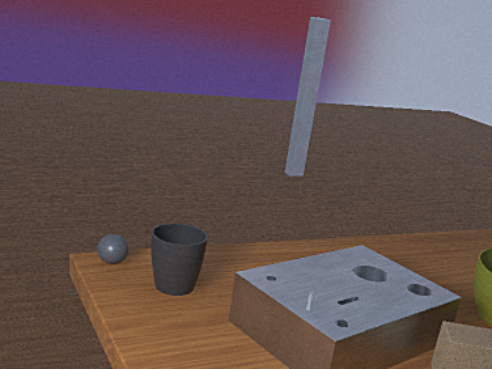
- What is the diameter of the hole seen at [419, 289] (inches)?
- 1.1 inches
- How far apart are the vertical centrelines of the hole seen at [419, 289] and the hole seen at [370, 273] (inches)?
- 2.2 inches
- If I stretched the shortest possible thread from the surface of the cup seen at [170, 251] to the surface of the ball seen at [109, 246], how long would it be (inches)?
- 1.8 inches
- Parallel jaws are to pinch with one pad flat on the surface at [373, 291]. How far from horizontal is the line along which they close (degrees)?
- 90 degrees
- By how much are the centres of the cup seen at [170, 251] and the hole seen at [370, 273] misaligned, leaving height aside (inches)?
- 8.6 inches
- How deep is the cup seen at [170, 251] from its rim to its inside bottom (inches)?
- 2.4 inches
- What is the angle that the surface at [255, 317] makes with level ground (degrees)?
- 90 degrees
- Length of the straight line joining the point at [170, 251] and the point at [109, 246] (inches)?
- 3.9 inches
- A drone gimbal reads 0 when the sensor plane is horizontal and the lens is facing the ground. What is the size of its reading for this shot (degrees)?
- 73 degrees
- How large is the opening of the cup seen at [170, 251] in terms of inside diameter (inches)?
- 2.3 inches
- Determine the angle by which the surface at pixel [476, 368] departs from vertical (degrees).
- 0 degrees
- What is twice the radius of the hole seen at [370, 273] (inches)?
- 1.6 inches
